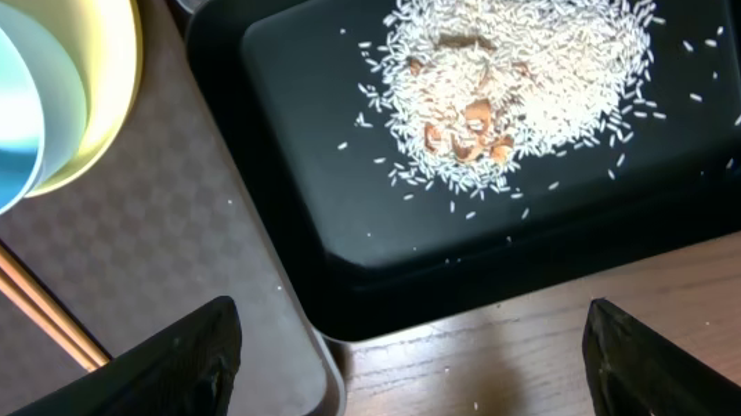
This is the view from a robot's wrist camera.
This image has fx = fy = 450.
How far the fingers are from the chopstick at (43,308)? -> Measured at the fingertips, my distance to the chopstick at (43,308) is 30.7 centimetres.
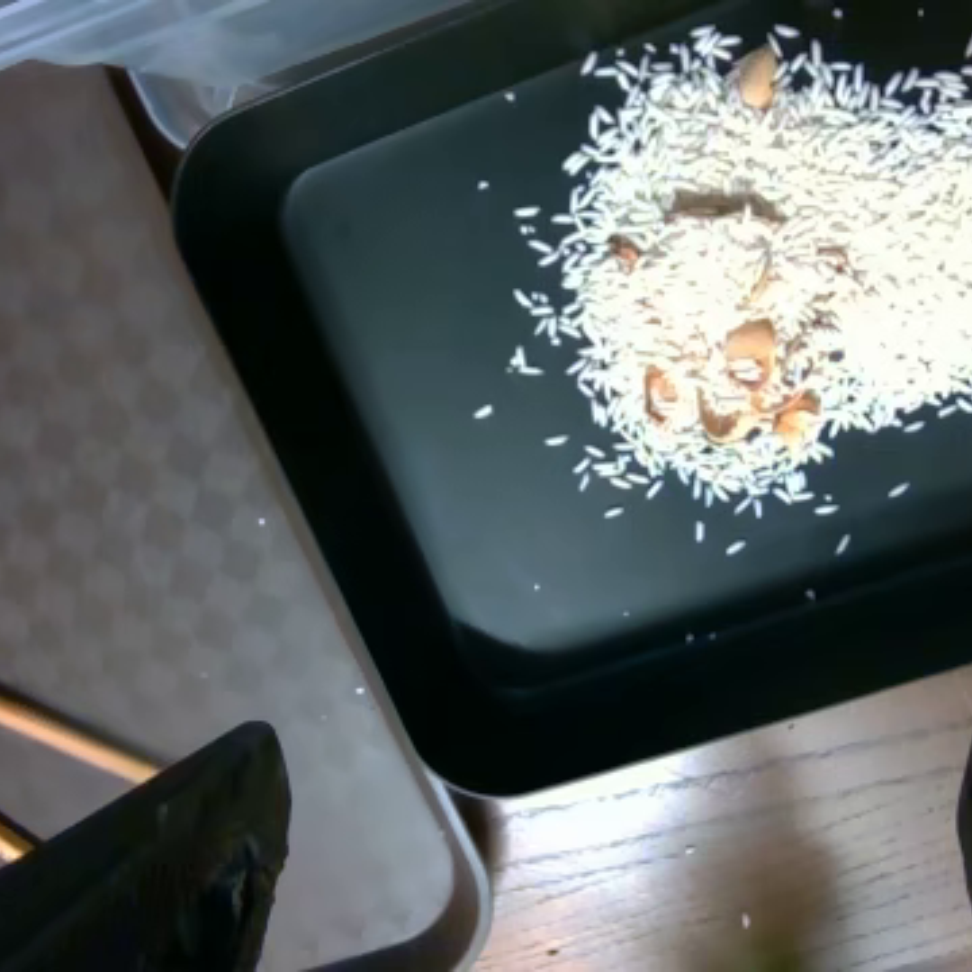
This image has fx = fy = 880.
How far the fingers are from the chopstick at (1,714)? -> Measured at the fingertips, my distance to the chopstick at (1,714) is 28.2 centimetres.
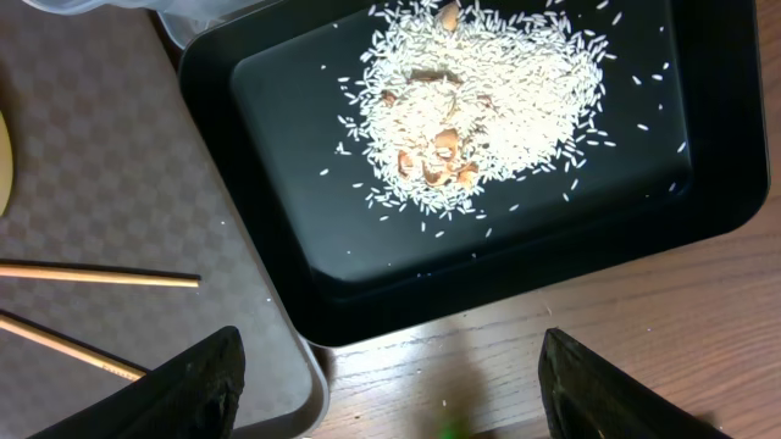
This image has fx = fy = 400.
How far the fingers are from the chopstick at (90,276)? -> Measured at the fingertips, my distance to the chopstick at (90,276) is 27.5 centimetres.
